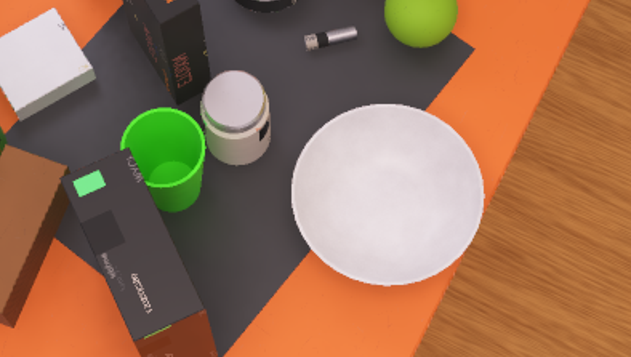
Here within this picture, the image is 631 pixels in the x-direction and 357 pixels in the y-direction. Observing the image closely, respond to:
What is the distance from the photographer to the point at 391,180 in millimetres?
1356

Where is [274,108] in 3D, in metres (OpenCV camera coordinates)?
(-0.039, -0.068, 1.384)

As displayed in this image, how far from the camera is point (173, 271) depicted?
43.86 inches

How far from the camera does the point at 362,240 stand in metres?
1.336

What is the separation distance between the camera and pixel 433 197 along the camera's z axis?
1.350 m

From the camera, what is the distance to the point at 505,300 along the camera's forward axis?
219.4 cm

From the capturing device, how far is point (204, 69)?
4.414 feet

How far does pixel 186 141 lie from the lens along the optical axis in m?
1.314

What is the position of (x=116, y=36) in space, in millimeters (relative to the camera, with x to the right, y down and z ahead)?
(-196, -140, 1409)

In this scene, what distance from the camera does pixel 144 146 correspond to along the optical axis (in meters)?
1.312

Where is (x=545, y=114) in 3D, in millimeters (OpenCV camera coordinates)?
(361, -101, 2295)

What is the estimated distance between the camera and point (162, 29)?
1.225 m
